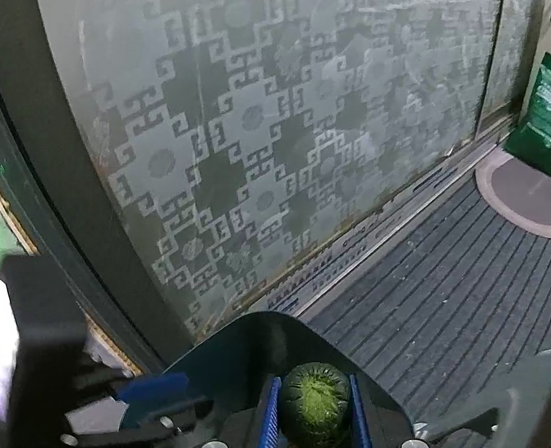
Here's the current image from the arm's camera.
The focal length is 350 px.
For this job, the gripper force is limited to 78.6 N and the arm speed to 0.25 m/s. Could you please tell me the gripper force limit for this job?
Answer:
The gripper force limit is 78.6 N.
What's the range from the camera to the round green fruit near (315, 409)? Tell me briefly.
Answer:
In camera coordinates, the round green fruit near (315, 409) has a depth of 96 mm.
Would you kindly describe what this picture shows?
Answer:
A round green object sits at the gripper by a dark container, next to a patterned grey panel and a dark ribbed surface, with part of a green item at the right edge.
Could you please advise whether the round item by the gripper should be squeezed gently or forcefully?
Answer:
Gently
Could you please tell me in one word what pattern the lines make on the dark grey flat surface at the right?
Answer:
Stripes
